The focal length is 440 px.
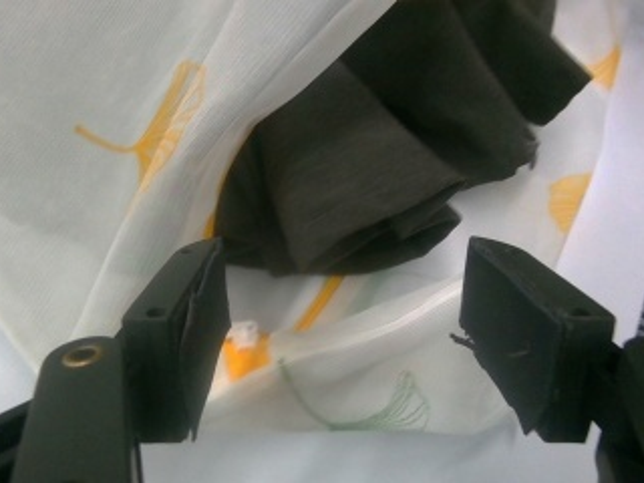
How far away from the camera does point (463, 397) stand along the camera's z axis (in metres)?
0.171

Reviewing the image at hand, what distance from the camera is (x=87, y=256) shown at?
167mm

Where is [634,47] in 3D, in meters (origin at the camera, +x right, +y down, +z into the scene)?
(0.216, -0.135, 0.311)

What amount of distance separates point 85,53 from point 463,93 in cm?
16.0

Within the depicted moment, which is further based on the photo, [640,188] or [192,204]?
[640,188]

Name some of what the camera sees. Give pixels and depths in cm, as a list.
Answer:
- garment (379, 172): 17.2 cm

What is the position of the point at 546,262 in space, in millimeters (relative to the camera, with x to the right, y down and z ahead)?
(110, 10, 218)

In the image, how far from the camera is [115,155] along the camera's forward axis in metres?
0.163

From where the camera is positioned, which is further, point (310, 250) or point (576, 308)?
point (310, 250)

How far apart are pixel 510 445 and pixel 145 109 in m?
0.192

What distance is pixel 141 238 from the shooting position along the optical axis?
0.136 m

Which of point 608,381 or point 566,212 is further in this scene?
point 566,212

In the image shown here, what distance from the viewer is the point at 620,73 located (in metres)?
0.295

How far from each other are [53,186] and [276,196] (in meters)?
0.089

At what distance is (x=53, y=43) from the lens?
0.524 feet

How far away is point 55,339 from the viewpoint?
6.54 inches

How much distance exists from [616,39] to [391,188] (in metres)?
0.258

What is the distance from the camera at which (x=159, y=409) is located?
7.0 cm
